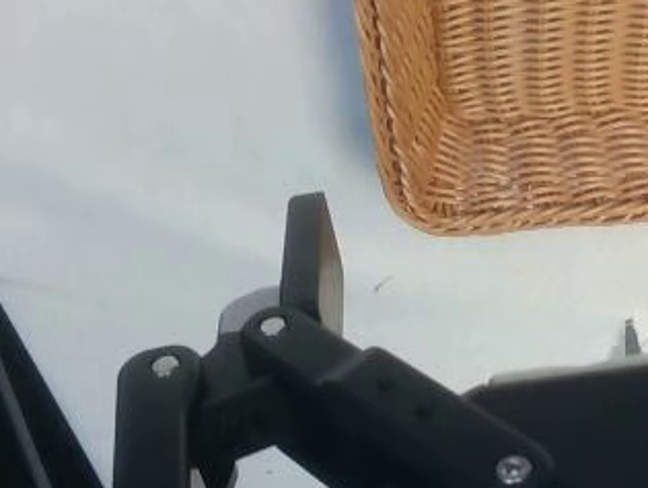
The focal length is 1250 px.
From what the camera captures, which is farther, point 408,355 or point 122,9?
point 408,355

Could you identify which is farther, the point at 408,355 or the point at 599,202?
the point at 408,355

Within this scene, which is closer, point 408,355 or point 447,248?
point 447,248

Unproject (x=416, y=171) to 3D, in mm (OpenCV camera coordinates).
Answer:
(45, -35, 613)

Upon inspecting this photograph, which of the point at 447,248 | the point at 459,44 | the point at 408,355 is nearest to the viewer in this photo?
the point at 459,44

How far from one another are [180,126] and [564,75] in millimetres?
202

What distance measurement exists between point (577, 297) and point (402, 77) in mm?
230

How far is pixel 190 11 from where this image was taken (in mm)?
622

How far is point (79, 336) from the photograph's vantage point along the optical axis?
0.791 meters

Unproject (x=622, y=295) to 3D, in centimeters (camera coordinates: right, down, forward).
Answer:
(17.9, 3.1, 74.4)

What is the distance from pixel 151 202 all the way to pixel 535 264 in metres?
0.224

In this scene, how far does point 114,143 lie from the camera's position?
2.235ft

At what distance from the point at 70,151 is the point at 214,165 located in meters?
0.076

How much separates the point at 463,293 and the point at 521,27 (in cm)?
19.6

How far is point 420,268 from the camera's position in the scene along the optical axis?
0.735 metres

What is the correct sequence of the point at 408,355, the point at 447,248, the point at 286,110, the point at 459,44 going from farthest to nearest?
the point at 408,355 > the point at 447,248 > the point at 286,110 > the point at 459,44

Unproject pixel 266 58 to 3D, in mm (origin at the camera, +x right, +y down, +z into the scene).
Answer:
(-28, -92, 639)

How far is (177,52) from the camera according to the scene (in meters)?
0.640

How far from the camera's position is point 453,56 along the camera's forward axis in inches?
24.29

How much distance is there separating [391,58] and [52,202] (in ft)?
0.799

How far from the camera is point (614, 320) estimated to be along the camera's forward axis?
760 millimetres

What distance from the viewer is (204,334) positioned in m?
0.784

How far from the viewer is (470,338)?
777 millimetres
